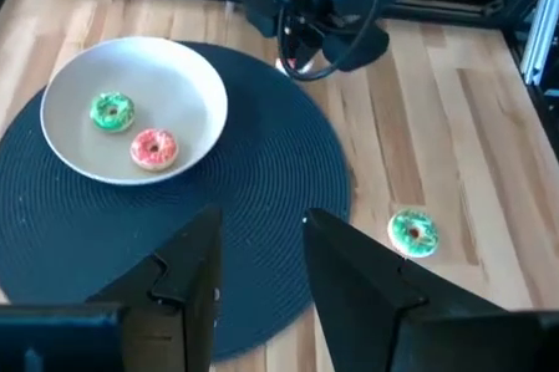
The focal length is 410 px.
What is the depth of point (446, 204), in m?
0.448
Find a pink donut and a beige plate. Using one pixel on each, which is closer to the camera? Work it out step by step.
Pink donut: at (153, 147), depth ~ 42.2 cm
Beige plate: at (148, 67), depth ~ 48.4 cm
Comparison: 42.2 < 48.4
Closer: pink donut
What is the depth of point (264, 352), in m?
0.351
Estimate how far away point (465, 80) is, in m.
0.555
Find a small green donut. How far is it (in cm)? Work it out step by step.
Location: (112, 113)
Edges: (90, 112), (133, 112)
Size in the image = 133 - 90 = 43 px
Actual size ~ 4.6 cm
Distance = focal length * actual size / size in the image = 410 * 4.6 / 43 = 43.9 cm
